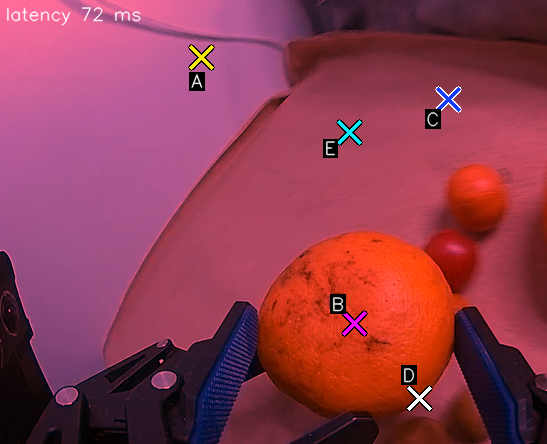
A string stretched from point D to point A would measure 0.331 m.
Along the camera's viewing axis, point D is 0.095 m out.
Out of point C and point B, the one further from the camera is point C.
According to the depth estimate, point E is 0.275 m from the camera.
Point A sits 0.317 m from the camera.
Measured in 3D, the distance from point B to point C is 0.203 m.
